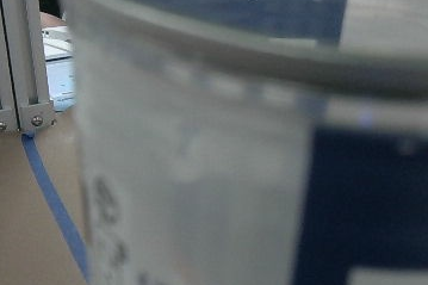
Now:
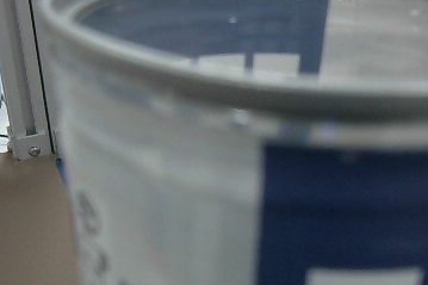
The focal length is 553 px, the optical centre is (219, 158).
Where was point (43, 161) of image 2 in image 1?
[9, 136]
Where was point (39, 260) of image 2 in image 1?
out of view
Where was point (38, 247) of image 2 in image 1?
out of view
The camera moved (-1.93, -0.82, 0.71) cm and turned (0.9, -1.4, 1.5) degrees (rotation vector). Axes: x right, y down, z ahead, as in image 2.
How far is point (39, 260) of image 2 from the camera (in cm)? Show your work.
Match in image 1: out of view, so can't triangulate
Estimated depth ≈ 38.5 cm
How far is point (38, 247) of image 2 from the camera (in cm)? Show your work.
Match in image 1: out of view, so can't triangulate
Estimated depth ≈ 39.7 cm
